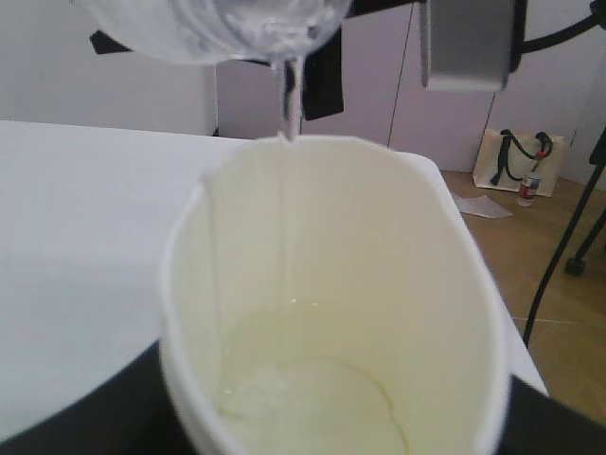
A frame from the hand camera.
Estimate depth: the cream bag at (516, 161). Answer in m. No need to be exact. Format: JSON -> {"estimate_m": 2.02}
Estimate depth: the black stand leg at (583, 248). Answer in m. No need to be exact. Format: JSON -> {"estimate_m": 1.52}
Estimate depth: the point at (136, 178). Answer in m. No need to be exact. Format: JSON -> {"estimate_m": 0.40}
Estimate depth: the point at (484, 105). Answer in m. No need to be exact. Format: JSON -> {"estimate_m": 1.97}
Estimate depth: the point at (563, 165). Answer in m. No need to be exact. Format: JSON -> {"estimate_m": 2.14}
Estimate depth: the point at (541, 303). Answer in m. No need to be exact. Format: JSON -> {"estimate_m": 1.34}
